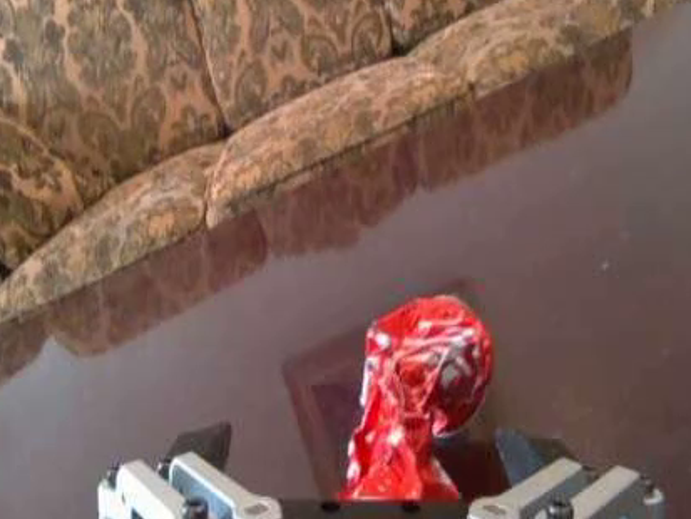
Between pixel (665,203) and pixel (241,61), the object deeper in the scene is pixel (241,61).
From where the picture was taken, pixel (220,342) is about 463 millimeters away.
From the camera's viewpoint, the closer of pixel (568,107) and pixel (107,196) is pixel (568,107).
Pixel (544,126) is at a depth of 565 millimeters.
In this image, the depth of pixel (77,354) is roughly 561 millimeters.
